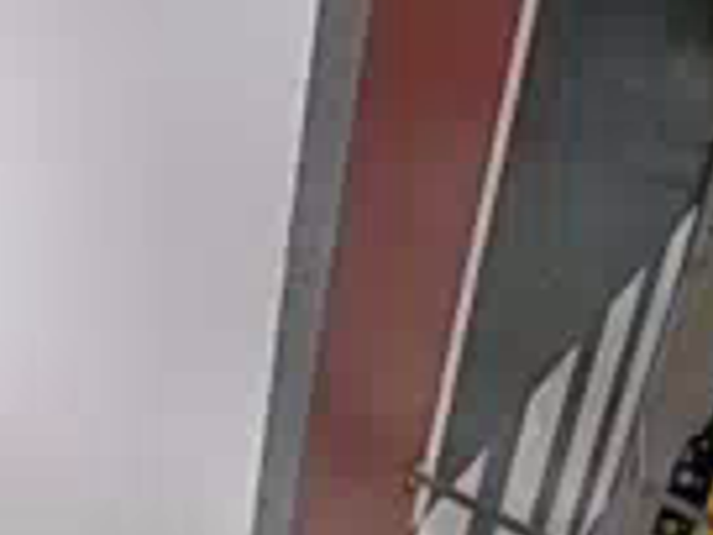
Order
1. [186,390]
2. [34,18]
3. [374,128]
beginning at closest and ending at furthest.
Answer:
[34,18], [186,390], [374,128]

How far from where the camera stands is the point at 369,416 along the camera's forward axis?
3205 mm

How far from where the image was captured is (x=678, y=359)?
7978 mm

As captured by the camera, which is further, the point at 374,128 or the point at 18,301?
the point at 374,128

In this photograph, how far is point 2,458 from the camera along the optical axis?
413 mm

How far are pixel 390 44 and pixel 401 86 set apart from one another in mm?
149

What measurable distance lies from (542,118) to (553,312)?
4.167 feet

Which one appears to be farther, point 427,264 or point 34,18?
point 427,264

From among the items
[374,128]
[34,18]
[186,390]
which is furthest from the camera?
[374,128]

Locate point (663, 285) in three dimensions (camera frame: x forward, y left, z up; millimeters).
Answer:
(6542, -1759, -99)

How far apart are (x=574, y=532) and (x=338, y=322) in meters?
4.615

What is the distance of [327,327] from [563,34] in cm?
132.7

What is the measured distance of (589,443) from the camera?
6.318 meters

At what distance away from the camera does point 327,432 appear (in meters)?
2.961

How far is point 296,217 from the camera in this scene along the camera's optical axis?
7.841 feet

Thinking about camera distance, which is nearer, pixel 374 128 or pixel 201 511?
pixel 201 511

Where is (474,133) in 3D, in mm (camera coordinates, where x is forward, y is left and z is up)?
(3099, -323, 369)

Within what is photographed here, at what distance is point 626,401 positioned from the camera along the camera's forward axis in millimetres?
6848

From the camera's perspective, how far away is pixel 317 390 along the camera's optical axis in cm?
281.0

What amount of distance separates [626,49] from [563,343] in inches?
54.59

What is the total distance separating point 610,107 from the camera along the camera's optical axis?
4244mm

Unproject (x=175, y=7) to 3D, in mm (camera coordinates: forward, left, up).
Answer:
(394, 63, 91)

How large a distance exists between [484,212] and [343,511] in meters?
0.970
